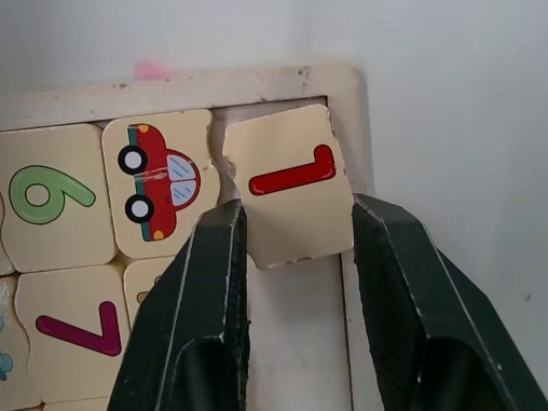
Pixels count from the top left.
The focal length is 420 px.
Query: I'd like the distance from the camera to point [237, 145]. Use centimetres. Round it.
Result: 10 centimetres.
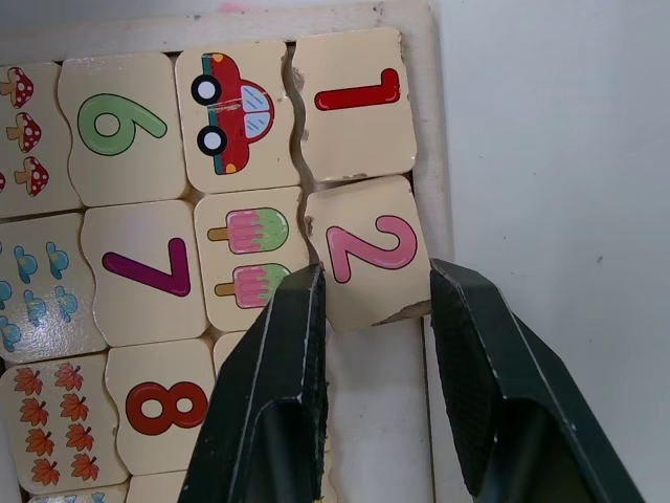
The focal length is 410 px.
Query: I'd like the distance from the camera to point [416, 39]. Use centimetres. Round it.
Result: 10 centimetres.
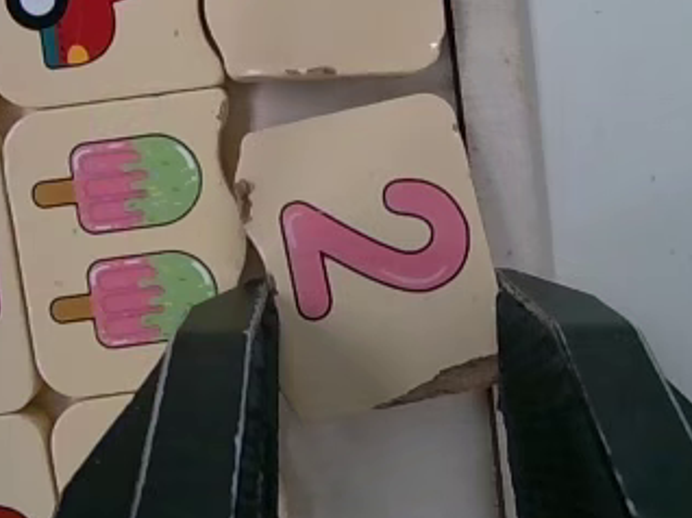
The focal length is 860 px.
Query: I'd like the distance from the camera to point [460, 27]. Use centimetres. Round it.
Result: 11 centimetres.
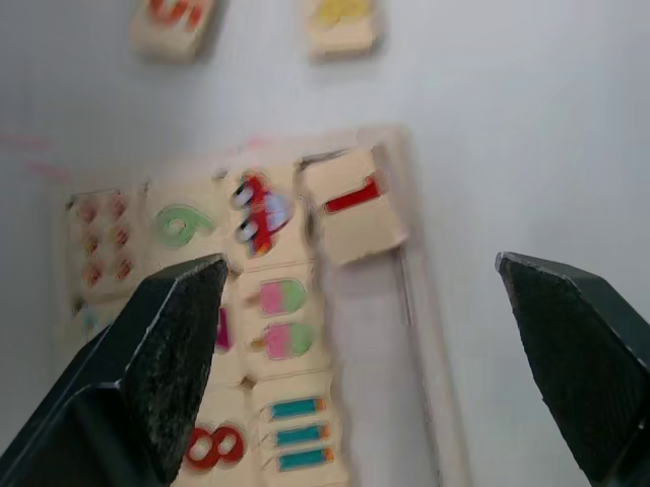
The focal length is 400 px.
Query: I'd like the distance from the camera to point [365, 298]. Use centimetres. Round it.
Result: 13 centimetres.
